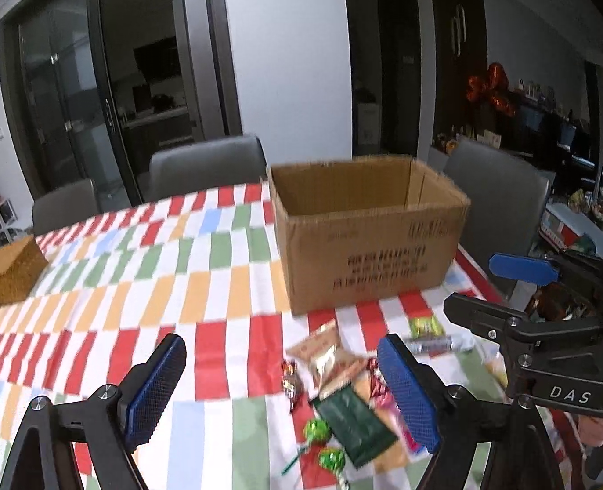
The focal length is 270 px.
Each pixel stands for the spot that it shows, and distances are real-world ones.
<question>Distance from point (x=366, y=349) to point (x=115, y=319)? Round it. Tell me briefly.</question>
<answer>Point (x=115, y=319) and point (x=366, y=349) are 37 centimeters apart.</answer>
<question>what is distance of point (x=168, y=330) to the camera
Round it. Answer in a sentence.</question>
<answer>The estimated depth of point (x=168, y=330) from the camera is 32 centimeters.</answer>
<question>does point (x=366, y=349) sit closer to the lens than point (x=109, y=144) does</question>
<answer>yes</answer>
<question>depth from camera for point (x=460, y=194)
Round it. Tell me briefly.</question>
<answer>The depth at point (x=460, y=194) is 30 centimeters.</answer>
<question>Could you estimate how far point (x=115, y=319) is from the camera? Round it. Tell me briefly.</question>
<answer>The depth of point (x=115, y=319) is 34 centimeters.</answer>
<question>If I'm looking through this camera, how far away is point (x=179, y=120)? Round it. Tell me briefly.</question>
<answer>The depth at point (x=179, y=120) is 282 centimeters.</answer>
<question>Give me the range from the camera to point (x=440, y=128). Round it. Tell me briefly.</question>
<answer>Point (x=440, y=128) lies at roughly 216 centimeters from the camera.</answer>
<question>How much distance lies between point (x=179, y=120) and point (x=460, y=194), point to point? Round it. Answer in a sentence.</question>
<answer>Measured in 3D, the distance from point (x=179, y=120) to point (x=460, y=194) is 337 centimeters.</answer>
